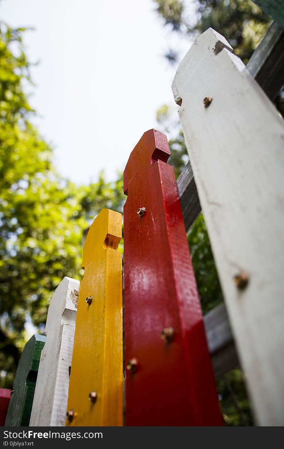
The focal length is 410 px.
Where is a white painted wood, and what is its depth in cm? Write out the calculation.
Pixel: (56, 358)
Edges: (45, 425), (68, 278)
Size in pixels = √((68 - 45)² + (425 - 278)²) = 149 px
Real size ≈ 30.0 cm
Depth = focal length · real size / size in pixels = 410 · 30.0 / 149 = 82.6 cm
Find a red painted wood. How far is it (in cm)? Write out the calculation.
Pixel: (162, 300)
Edges: (144, 133), (175, 423)
Size in pixels = √((175 - 144)² + (423 - 133)²) = 292 px
Real size ≈ 40.6 cm
Depth = focal length · real size / size in pixels = 410 · 40.6 / 292 = 57.0 cm
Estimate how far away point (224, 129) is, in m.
0.583
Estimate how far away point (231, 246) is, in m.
0.500
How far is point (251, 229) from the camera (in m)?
0.489
